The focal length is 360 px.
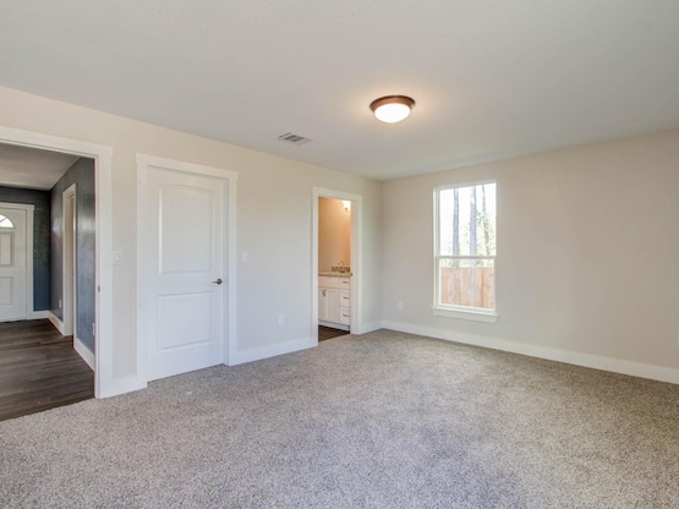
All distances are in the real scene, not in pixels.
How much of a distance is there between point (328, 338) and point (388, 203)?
90.3 inches

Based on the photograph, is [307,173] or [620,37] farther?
[307,173]

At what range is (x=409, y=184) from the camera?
546 cm

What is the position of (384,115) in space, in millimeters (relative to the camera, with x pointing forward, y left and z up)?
(2786, -347, 1079)

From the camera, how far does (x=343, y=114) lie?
3.01 m

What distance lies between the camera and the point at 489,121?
3.21 m

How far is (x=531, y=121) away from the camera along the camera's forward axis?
321 centimetres

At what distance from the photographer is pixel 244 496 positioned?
1776 mm

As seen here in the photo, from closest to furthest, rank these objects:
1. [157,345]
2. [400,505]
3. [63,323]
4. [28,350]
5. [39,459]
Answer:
1. [400,505]
2. [39,459]
3. [157,345]
4. [28,350]
5. [63,323]

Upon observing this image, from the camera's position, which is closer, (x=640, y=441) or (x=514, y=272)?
(x=640, y=441)

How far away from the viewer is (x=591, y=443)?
2340 mm

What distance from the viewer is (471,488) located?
187 centimetres

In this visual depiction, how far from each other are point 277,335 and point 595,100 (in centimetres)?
376

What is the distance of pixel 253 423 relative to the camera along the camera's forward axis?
8.26ft

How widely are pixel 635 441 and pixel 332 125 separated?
3.22m

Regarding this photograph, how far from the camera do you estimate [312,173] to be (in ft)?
15.3

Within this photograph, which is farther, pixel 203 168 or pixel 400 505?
pixel 203 168

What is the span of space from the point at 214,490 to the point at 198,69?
2461 mm

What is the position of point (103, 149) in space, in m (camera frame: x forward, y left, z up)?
(2.93, 1.98, 0.88)

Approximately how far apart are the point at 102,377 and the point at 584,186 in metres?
5.06

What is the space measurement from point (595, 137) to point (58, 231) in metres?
7.52

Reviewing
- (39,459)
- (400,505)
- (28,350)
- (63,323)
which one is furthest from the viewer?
(63,323)

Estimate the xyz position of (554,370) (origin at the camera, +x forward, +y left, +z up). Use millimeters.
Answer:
(3784, -2226, -1197)
